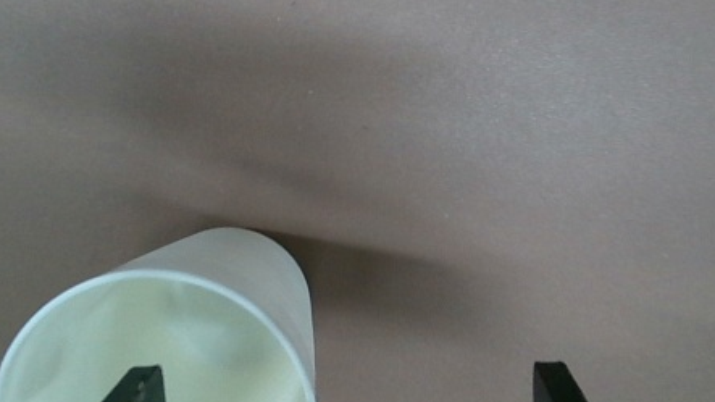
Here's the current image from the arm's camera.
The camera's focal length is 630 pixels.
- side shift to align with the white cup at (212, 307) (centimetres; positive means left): 5.2
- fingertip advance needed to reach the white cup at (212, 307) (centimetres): 5.9
